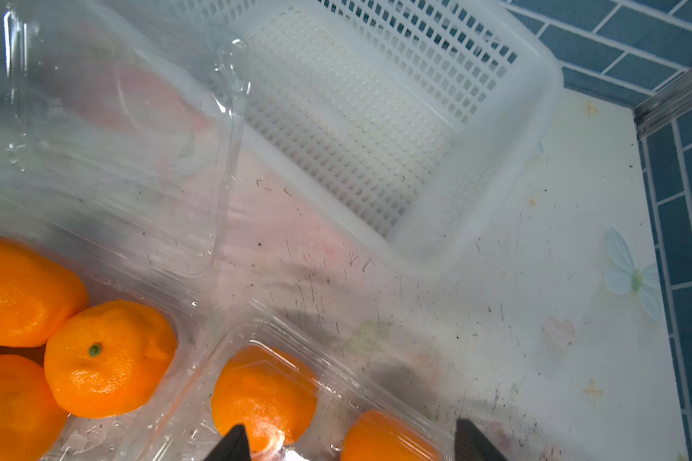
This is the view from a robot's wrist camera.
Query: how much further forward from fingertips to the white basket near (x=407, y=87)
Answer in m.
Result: 0.368
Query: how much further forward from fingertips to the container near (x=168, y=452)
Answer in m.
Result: 0.087
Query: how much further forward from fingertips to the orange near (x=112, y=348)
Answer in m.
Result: 0.094
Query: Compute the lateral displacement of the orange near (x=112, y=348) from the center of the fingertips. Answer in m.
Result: left 0.160
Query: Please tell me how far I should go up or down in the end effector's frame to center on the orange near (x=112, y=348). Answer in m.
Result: down 0.052
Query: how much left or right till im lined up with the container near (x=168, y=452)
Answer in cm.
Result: left 14.3
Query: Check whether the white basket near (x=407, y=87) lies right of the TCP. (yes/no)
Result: yes
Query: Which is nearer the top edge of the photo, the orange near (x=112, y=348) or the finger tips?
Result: the orange near (x=112, y=348)
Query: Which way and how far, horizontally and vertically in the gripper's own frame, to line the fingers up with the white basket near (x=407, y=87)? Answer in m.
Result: right 0.077, up 0.105
